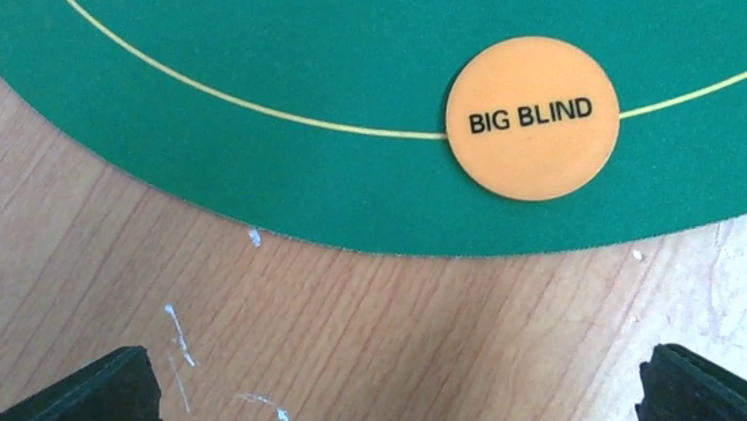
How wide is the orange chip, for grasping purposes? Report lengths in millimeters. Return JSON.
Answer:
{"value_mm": 48}
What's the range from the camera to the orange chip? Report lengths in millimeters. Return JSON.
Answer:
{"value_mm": 153}
